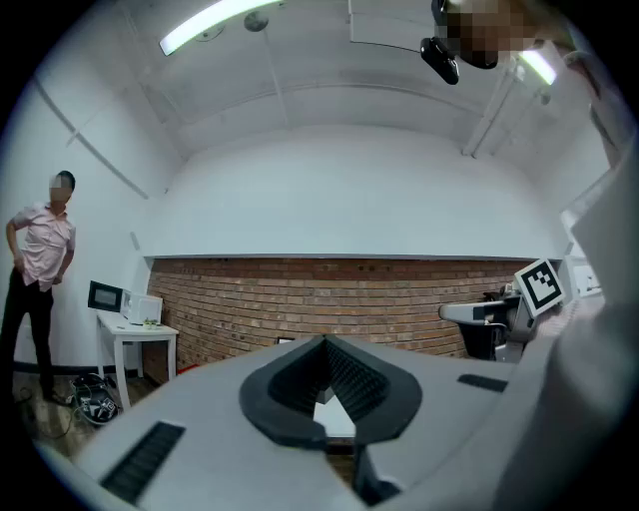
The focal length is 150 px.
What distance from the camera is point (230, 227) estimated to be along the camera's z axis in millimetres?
1075

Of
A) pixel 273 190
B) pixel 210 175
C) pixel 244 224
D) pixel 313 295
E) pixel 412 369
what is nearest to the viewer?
pixel 412 369

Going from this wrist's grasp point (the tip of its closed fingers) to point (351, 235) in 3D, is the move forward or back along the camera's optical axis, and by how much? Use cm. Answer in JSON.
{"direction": "forward", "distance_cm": 83.9}

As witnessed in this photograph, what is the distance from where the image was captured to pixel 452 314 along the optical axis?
6.99 inches

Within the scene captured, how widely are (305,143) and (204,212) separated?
1213 mm

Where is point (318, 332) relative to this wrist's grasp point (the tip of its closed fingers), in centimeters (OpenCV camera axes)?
(-2.8, 43.2, 78.6)

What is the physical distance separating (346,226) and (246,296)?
2.879 feet

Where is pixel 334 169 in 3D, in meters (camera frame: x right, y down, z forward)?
(0.117, -0.738, 1.159)

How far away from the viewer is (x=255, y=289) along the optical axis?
103.2 centimetres

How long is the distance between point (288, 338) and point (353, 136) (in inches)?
76.14

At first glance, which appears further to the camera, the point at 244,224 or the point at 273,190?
the point at 273,190

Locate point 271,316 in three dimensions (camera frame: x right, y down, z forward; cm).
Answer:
(-34.0, 41.1, 95.7)

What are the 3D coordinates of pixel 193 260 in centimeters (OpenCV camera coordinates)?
(-121.3, 4.1, 117.8)

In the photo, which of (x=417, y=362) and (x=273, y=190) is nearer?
(x=417, y=362)

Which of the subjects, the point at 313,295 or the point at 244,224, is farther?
the point at 244,224

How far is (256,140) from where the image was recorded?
4.882ft

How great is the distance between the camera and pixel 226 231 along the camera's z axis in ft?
3.497

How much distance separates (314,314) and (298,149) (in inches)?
59.86

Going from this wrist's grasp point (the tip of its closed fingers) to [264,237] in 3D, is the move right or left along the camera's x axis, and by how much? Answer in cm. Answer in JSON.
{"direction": "left", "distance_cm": 40.6}

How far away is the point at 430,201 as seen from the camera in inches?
38.37

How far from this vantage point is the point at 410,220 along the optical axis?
0.942 meters

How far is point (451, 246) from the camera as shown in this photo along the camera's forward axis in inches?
33.71

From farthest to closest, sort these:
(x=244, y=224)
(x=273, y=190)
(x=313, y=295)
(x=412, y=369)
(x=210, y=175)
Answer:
(x=210, y=175), (x=273, y=190), (x=244, y=224), (x=313, y=295), (x=412, y=369)

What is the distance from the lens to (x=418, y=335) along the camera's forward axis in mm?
816

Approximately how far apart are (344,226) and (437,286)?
2.619 ft

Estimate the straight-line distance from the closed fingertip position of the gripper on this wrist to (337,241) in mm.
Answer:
854

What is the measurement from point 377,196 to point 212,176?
1736 millimetres
